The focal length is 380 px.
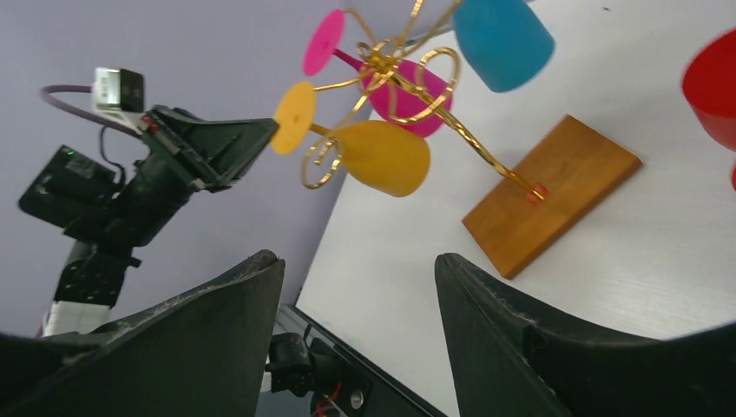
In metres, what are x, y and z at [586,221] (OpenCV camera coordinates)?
(0.273, 0.019, 0.459)

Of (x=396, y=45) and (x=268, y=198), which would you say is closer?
(x=396, y=45)

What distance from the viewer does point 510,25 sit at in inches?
14.28

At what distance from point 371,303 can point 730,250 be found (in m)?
0.50

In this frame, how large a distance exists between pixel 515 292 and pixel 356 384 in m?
0.61

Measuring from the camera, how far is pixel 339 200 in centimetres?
91.5

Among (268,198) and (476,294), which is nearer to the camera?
(476,294)

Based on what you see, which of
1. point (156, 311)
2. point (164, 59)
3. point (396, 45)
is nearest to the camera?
point (156, 311)

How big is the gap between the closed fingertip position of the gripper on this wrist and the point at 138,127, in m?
0.32

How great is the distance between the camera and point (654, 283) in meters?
0.38

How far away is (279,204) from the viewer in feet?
2.96

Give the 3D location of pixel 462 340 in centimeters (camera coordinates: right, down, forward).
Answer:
(2.9, 4.0, 11.0)

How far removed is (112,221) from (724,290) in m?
0.60

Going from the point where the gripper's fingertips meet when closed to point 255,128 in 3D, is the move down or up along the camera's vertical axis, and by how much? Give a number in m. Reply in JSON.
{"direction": "up", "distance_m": 0.097}

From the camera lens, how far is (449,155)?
686 millimetres

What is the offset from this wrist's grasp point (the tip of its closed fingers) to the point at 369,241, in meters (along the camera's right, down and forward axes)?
(0.011, 0.052, 0.622)

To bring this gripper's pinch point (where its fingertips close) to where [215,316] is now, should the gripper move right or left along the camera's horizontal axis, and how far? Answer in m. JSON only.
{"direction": "left", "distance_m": 0.030}

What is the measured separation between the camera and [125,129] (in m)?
0.41

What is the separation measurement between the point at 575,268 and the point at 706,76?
9.54 inches

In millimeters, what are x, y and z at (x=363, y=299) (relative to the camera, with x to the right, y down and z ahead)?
(-3, 178, 722)

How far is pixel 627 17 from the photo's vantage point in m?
0.51

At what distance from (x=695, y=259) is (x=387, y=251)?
1.489ft

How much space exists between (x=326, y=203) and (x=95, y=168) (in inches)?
24.98

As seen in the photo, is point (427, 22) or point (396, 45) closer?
point (396, 45)

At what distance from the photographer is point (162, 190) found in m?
0.38

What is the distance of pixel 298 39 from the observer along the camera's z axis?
2.915 feet

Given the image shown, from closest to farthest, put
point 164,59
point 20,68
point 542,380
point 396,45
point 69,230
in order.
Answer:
point 542,380
point 396,45
point 69,230
point 20,68
point 164,59
